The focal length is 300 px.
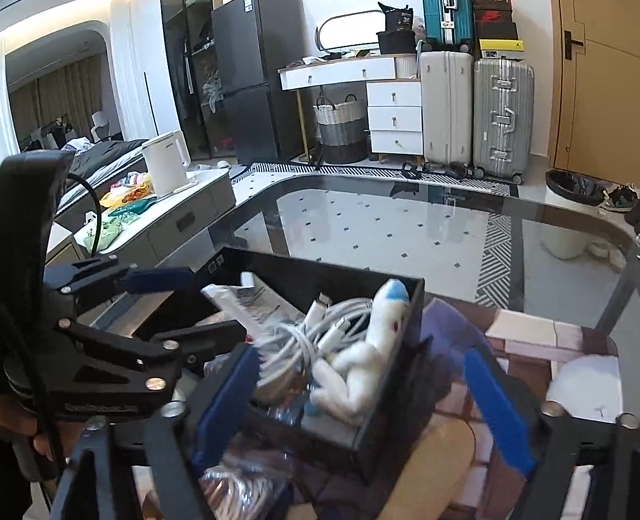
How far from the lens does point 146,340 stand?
194mm

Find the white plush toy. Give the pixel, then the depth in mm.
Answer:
(363, 361), 159 mm

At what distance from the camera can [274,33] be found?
178.5cm

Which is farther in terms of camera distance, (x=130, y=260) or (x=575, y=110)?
(x=575, y=110)

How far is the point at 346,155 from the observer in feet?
6.64

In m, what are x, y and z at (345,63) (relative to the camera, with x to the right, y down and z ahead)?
(0.117, -1.235, 1.608)

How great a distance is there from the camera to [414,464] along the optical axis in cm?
15.3

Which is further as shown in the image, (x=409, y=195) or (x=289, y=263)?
(x=409, y=195)

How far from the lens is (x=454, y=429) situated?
165mm

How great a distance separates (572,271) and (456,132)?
5.050 ft

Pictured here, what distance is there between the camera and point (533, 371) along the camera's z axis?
0.18 meters

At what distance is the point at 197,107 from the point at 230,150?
60.1cm

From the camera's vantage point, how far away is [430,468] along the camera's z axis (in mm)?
147

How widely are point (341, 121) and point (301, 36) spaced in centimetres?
96.3

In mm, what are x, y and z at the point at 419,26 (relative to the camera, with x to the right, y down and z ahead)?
(535, -1433, 1363)

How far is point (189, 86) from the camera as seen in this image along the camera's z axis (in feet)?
7.75

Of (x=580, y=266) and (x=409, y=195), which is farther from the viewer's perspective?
(x=409, y=195)

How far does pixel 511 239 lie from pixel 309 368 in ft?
1.10
